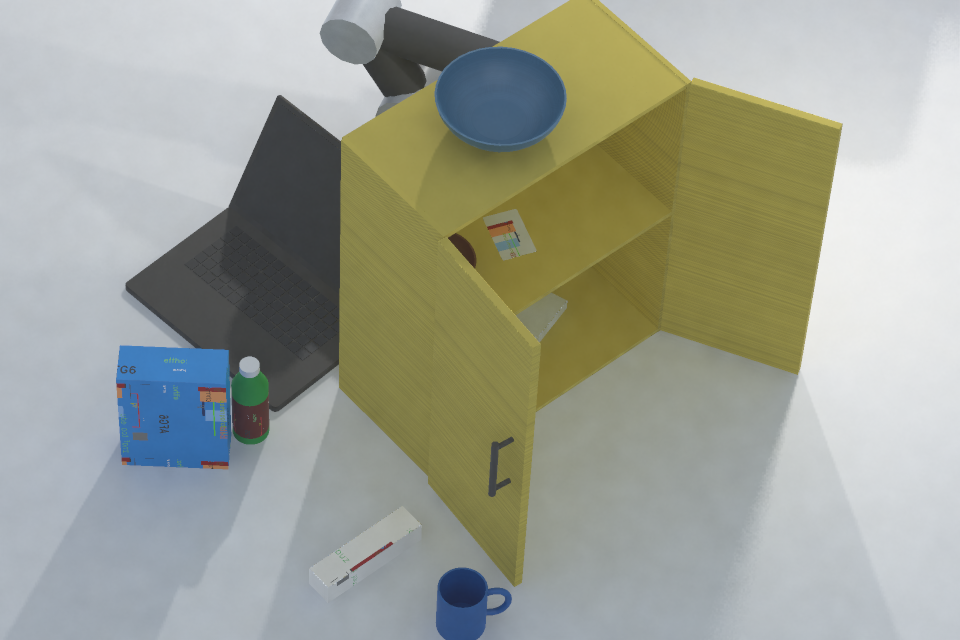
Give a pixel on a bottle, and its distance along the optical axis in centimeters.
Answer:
(250, 403), 541.1 centimeters

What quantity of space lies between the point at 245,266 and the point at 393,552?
0.586 metres

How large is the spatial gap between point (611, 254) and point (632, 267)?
0.049m

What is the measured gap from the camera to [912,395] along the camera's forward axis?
5594 millimetres

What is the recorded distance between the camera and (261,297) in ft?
18.540

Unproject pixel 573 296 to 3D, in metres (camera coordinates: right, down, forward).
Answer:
(0.145, -0.036, 5.679)

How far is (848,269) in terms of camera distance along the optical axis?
5.743m

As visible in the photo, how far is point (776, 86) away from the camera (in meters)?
5.976

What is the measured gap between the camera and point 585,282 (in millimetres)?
5697

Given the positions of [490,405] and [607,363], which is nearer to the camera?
[490,405]

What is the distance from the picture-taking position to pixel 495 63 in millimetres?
5168

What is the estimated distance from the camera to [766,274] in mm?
5455

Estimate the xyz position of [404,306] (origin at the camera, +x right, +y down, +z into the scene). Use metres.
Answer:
(-0.108, -0.019, 5.227)

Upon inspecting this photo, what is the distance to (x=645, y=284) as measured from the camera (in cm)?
560.4

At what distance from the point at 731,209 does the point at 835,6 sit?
0.832m

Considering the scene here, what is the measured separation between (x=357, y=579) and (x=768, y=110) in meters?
0.908

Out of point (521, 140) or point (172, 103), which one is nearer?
point (521, 140)

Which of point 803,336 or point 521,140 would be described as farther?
point 803,336
